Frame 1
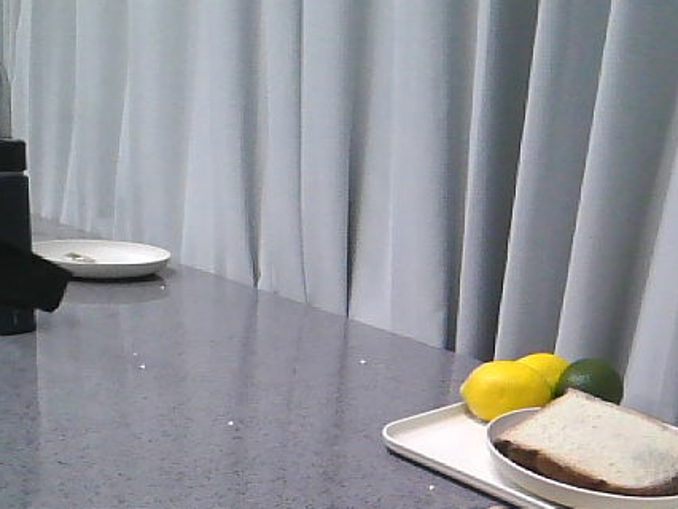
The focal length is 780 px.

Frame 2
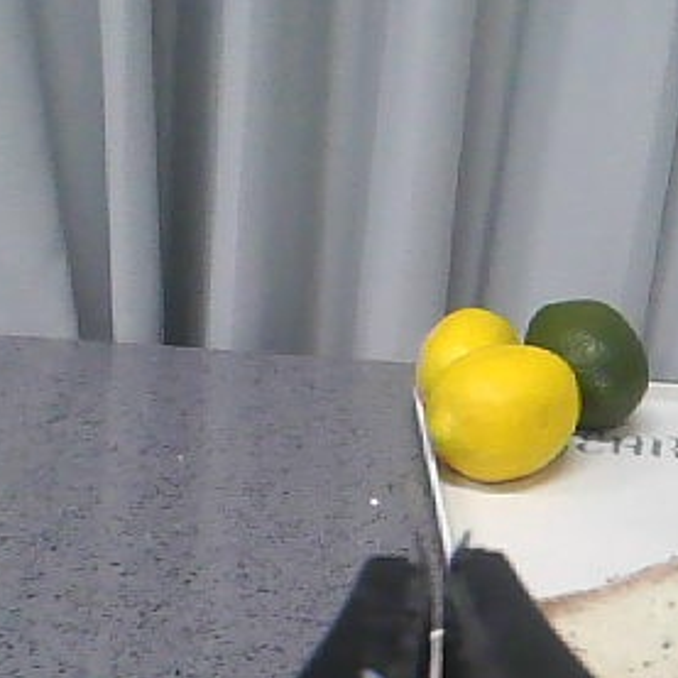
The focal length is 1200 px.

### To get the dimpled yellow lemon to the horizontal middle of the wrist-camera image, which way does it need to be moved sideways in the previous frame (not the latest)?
left

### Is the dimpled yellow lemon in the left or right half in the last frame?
right

